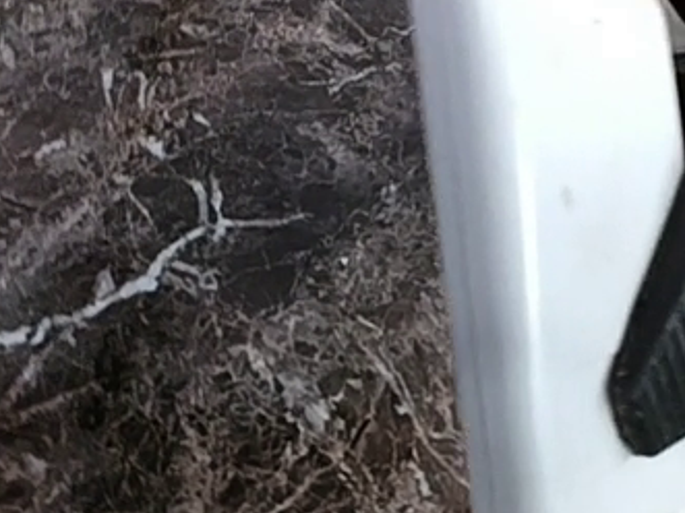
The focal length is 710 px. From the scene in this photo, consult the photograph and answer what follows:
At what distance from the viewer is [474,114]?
0.09 meters

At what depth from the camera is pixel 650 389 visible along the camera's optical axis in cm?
9.9

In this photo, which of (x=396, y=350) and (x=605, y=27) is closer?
(x=605, y=27)

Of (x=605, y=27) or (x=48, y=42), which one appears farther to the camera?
(x=48, y=42)

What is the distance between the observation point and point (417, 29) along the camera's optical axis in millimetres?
98

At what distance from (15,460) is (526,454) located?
0.18 metres

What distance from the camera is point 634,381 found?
0.10m

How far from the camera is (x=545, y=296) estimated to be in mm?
93

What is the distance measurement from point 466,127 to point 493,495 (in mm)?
53

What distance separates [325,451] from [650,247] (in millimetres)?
182

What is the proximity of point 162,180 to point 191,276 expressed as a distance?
0.05 metres

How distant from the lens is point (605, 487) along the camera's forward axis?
101 millimetres

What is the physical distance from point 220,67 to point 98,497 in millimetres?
223

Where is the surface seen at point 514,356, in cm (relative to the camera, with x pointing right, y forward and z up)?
(2.3, 9.3, -1.3)

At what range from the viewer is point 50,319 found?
0.801 ft

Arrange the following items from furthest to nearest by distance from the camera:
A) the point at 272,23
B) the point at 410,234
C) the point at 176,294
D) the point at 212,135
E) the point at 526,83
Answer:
1. the point at 272,23
2. the point at 410,234
3. the point at 212,135
4. the point at 176,294
5. the point at 526,83

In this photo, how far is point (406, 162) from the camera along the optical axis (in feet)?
1.24

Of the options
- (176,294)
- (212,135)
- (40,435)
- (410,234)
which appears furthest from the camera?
(410,234)

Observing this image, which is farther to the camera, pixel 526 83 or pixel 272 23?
pixel 272 23

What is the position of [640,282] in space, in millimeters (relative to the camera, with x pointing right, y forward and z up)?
(47, 107, -4)

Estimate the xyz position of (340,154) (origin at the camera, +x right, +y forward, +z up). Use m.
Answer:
(-0.002, 0.359, 0.052)

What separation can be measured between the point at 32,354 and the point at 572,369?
0.20 metres

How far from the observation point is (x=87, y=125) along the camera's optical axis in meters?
0.30
